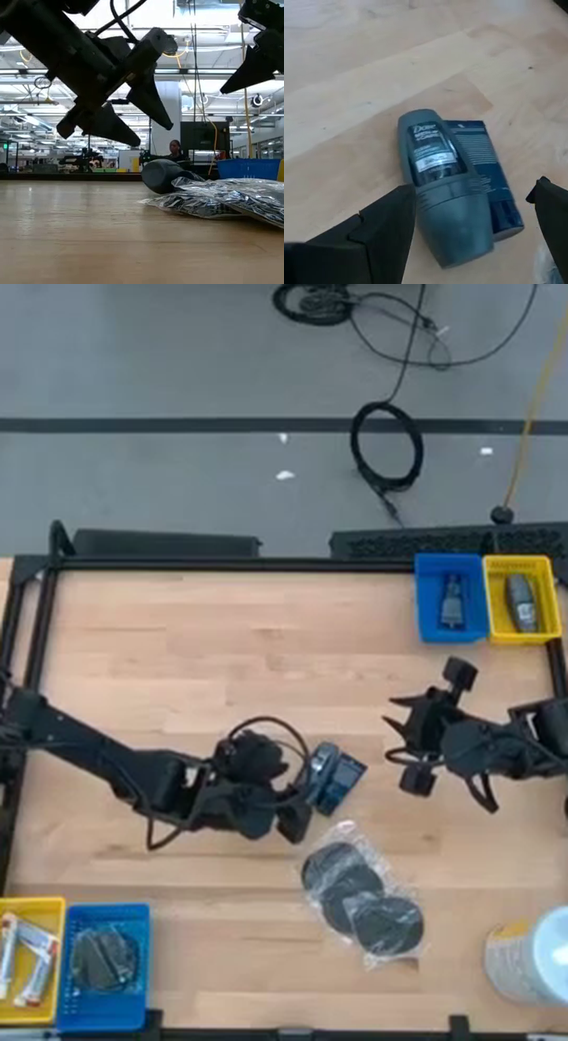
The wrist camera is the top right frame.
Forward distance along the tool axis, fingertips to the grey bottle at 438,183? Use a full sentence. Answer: Along where the gripper points, the separation between its tips and the grey bottle at 438,183 is 31 millimeters.
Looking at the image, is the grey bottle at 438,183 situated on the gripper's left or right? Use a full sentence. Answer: To bring the tool in line with the grey bottle at 438,183, nudge it left.
